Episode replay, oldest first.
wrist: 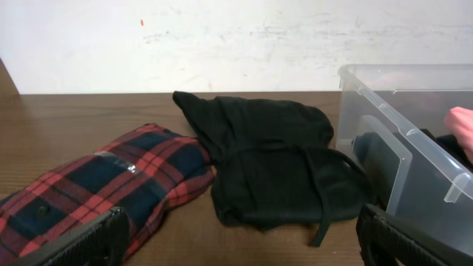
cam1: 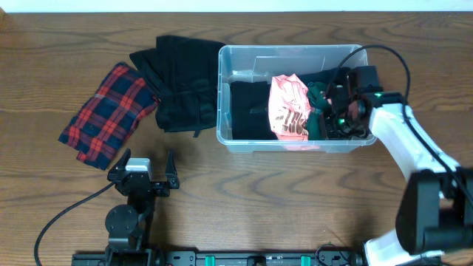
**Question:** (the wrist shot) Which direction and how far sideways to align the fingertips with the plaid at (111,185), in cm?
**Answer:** left: 13.9

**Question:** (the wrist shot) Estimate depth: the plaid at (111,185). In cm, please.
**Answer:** 26.1

